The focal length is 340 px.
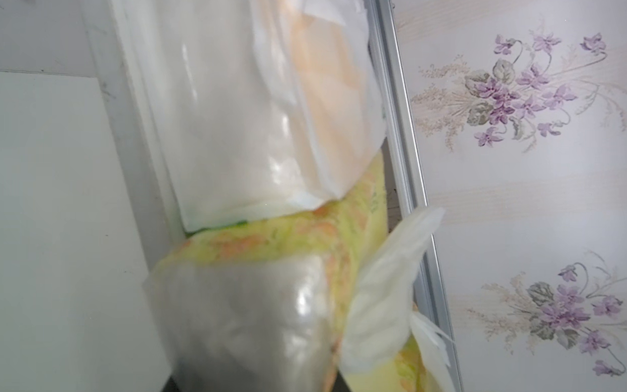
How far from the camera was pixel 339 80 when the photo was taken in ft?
0.314

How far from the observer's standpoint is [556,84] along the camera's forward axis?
416 mm

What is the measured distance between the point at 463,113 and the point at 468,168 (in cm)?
6.2

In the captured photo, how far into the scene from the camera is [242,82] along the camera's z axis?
2.87 inches

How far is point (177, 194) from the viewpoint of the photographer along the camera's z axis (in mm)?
85

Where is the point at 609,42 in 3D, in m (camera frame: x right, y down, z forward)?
(0.294, -0.147, 0.400)

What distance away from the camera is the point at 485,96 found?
43.2 cm

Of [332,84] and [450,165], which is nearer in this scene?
[332,84]

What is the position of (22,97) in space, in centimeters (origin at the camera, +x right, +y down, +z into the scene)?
(-19.8, -6.2, 19.6)

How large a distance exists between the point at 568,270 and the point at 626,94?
0.179 metres

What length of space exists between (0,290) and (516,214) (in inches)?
19.36

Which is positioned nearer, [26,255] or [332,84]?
[332,84]

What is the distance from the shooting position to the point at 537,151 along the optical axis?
0.429 meters

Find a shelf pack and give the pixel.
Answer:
(249, 308)

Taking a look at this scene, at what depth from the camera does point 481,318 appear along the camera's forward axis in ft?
1.532

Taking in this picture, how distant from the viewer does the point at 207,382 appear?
0.239 feet

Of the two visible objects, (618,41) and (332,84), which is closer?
(332,84)

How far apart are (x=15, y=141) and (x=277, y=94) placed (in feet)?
0.728
